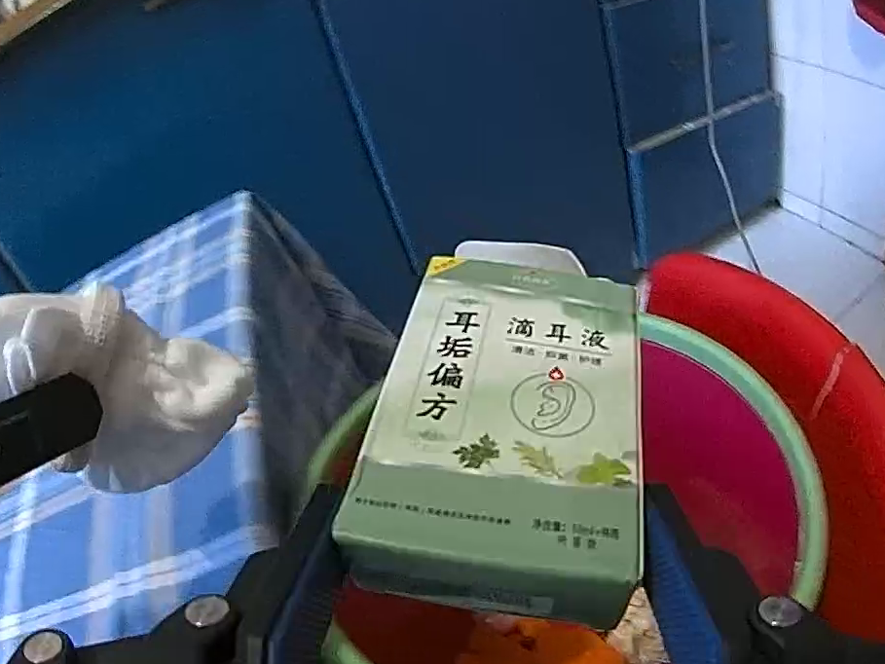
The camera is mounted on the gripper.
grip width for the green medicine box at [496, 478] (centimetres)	5.4
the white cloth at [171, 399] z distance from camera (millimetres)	146
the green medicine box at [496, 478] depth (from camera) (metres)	0.108
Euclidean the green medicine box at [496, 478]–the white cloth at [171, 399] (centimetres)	9.6
